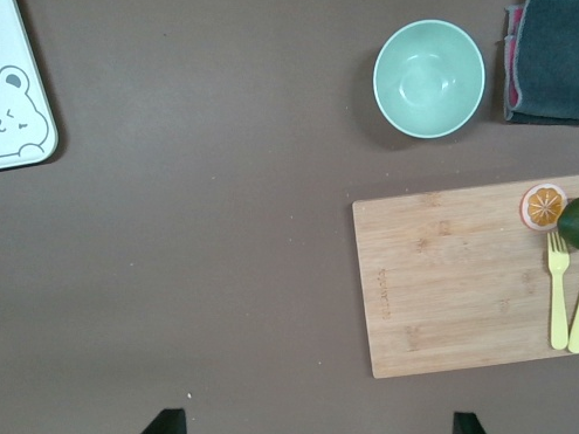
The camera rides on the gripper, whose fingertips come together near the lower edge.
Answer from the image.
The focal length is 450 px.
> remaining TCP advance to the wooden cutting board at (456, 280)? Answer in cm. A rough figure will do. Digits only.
42
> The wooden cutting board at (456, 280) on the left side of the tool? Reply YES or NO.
NO.
